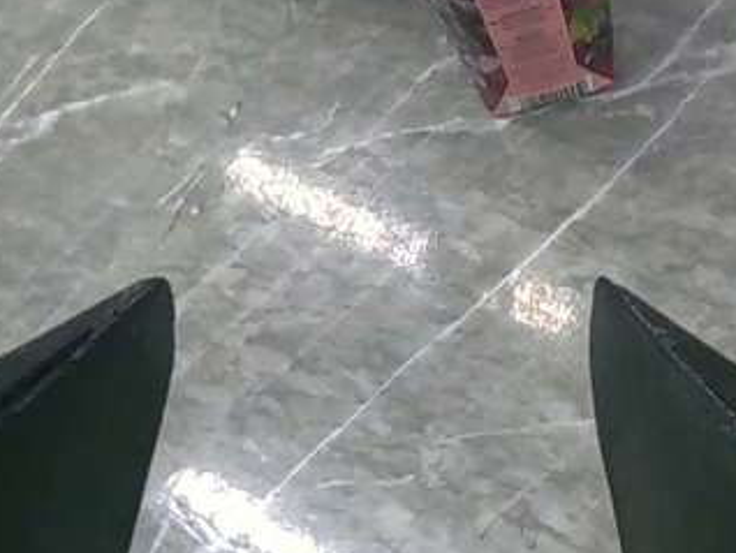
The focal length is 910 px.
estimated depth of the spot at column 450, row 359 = 16.2 in
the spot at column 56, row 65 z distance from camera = 21.1 in
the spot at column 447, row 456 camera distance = 15.9 in
